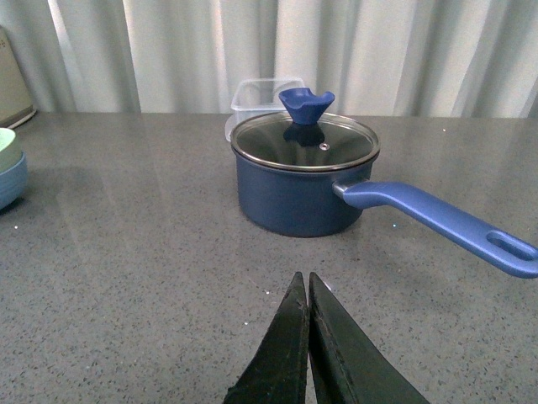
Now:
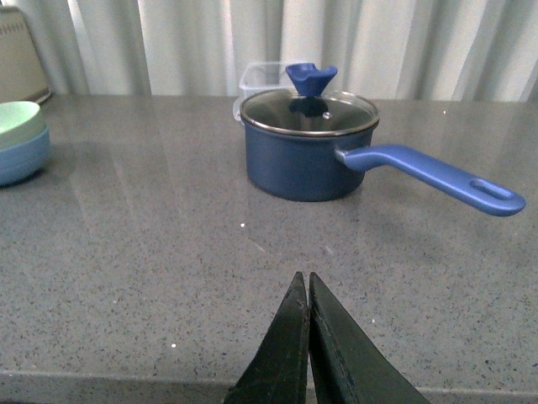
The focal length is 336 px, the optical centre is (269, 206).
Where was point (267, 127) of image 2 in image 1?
[260, 160]
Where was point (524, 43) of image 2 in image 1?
[523, 58]
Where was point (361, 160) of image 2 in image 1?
[361, 198]
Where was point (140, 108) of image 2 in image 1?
[129, 128]
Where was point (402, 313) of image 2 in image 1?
[411, 378]
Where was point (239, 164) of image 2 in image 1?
[231, 192]
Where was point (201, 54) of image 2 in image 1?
[192, 70]
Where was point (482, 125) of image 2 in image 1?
[483, 144]
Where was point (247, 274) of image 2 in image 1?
[238, 329]
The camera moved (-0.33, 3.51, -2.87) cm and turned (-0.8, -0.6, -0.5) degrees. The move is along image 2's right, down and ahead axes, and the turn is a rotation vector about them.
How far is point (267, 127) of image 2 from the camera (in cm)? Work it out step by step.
Same point in image 1: (260, 160)
Lens distortion: small
With the camera's turn undone = (260, 160) rotated by (0.8, 0.6, 0.5) degrees = (264, 155)
Parallax in y = 155 - 127 = 28 px
Pixels from centre = 155 - 206 = -51 px
Depth = (focal length * move down - pixels from centre * move ahead) / parallax = (336 * 3.51 - (-51) * (-2.87)) / 28 = (1179.36 - 146.37) / 28 = 1032.99 / 28 = 36.9 cm
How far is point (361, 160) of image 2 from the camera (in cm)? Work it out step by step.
Same point in image 1: (361, 198)
Lens distortion: small
With the camera's turn undone = (361, 198) rotated by (0.8, 0.6, 0.5) degrees = (365, 194)
Parallax in y = 194 - 160 = 34 px
Pixels from centre = 194 - 206 = -12 px
Depth = (focal length * move down - pixels from centre * move ahead) / parallax = (336 * 3.51 - (-12) * (-2.87)) / 34 = (1179.36 - 34.44) / 34 = 1144.92 / 34 = 33.7 cm
